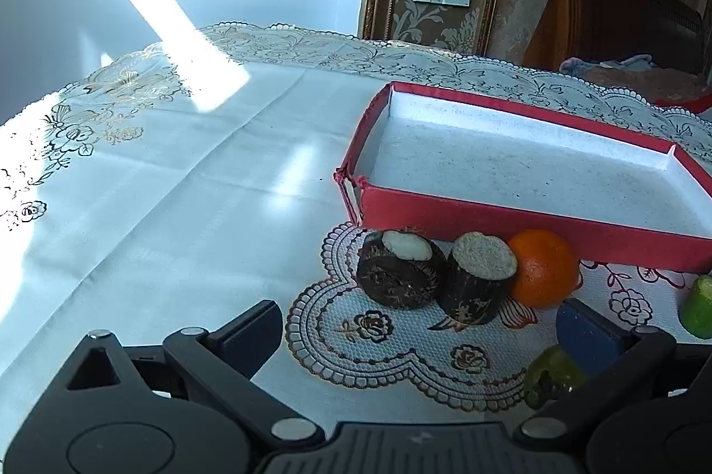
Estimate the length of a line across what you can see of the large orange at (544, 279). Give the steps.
Actual span ≈ 4.0 cm
Opposite edges: (541, 230), (546, 307)
Span in pixels = √((546 − 541)² + (307 − 230)²) = 77 px
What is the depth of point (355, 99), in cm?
41.9
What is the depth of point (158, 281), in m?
0.18
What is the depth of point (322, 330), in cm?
18.3
